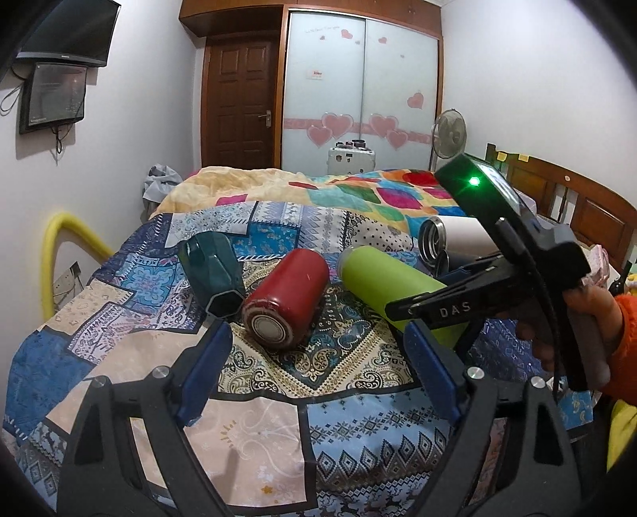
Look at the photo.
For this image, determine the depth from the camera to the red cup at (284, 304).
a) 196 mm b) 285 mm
a
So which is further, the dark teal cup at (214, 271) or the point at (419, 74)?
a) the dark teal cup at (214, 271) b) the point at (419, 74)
b
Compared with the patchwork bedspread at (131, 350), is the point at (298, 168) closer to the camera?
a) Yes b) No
b
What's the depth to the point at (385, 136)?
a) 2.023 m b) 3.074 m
a
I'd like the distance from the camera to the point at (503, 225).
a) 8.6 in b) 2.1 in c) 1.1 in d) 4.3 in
d
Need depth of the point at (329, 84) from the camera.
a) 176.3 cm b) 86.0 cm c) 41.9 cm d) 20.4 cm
a
